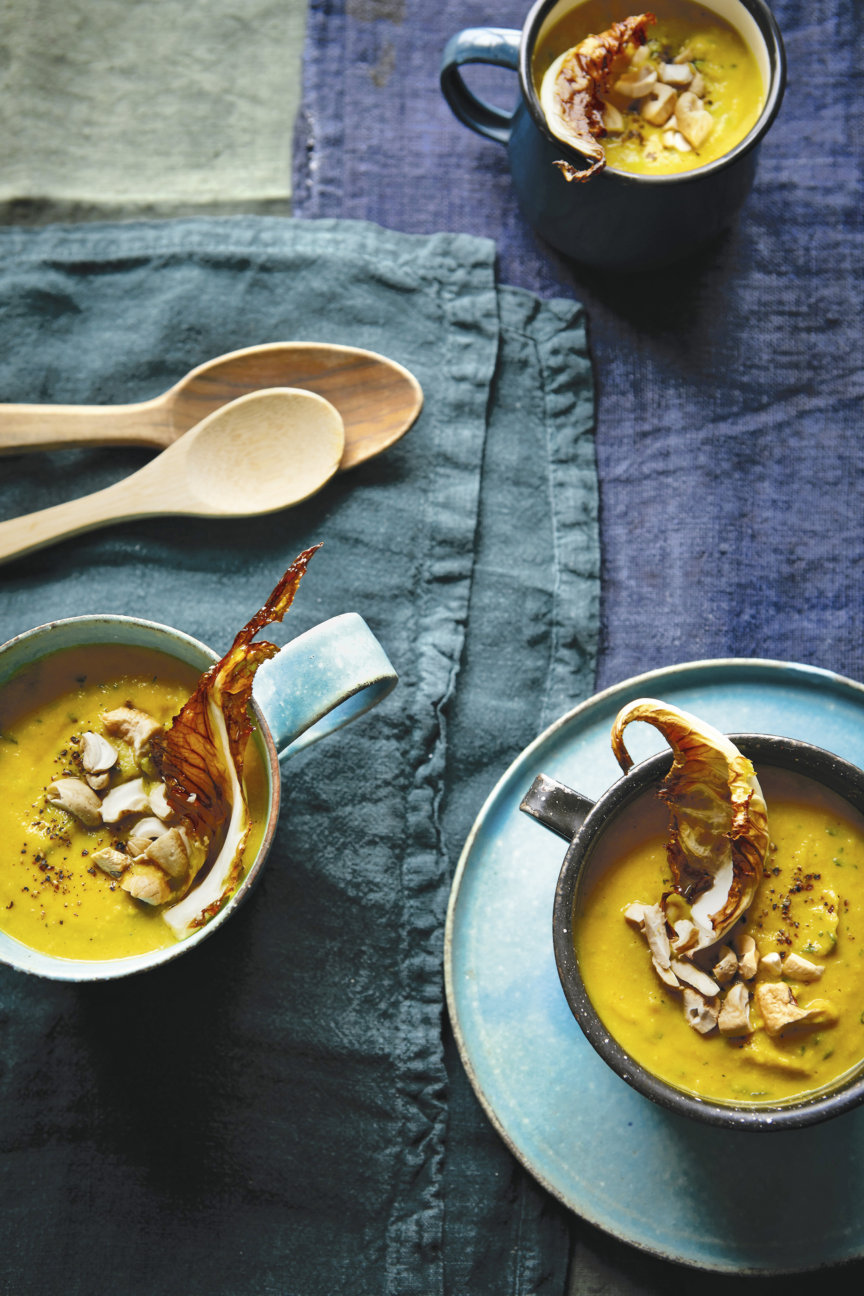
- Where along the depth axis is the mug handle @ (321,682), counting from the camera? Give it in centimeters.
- 38.7 centimeters
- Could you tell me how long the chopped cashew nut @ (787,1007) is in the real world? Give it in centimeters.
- 2.2 centimeters
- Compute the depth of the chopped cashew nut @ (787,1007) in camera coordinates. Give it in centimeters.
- 36.5 centimeters
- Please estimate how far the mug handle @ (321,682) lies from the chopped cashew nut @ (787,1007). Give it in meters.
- 0.158 meters
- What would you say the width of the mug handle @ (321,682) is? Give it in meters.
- 0.029 meters
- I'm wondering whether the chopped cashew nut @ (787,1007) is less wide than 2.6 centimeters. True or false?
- True
